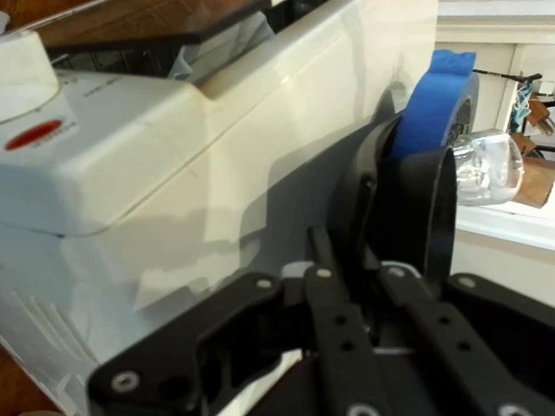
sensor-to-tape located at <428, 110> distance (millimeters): 231
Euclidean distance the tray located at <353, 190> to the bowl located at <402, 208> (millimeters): 24
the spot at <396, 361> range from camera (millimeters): 95
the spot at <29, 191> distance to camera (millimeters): 101
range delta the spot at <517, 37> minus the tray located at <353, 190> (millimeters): 2711
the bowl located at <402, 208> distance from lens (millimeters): 168
